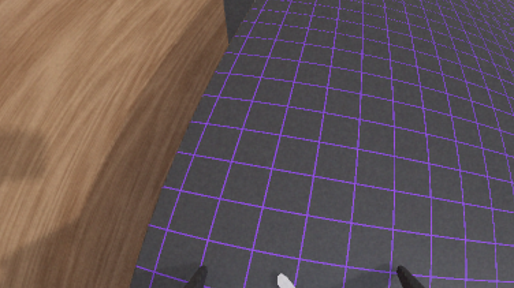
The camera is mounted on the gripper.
* **claw tip to the point at (148, 7) distance:** 37.9 cm.
* **the point at (51, 14) forward distance from tips along the gripper's axis:** 10.5 cm.
* **hand-cam up/down offset from the gripper axis to the point at (51, 14):** Up by 16.2 cm.
* **the point at (51, 14) left/right of gripper:** Left.
